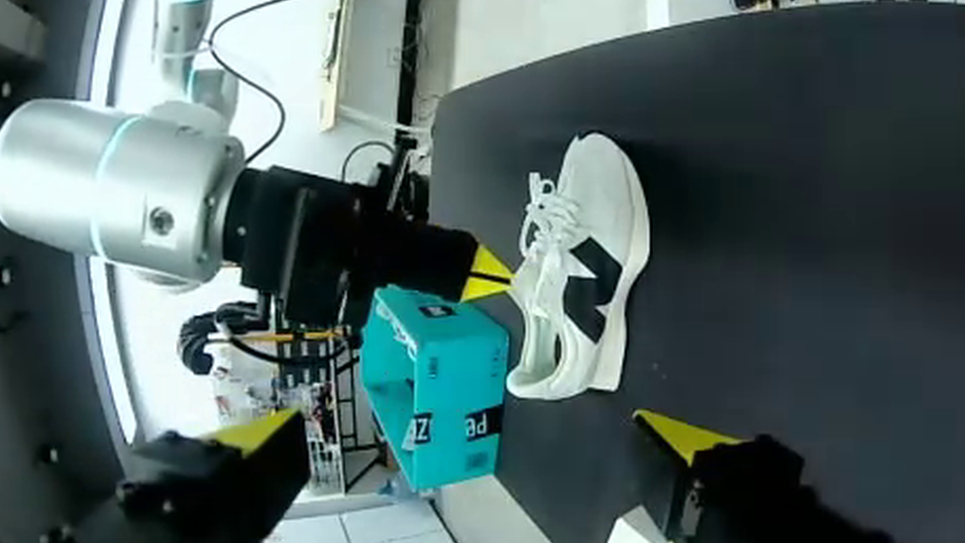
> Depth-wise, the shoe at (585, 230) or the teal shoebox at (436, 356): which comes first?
Going with the shoe.
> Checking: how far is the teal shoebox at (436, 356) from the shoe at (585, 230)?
It's about 31.6 cm.
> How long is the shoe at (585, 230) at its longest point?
Probably 27.9 cm.
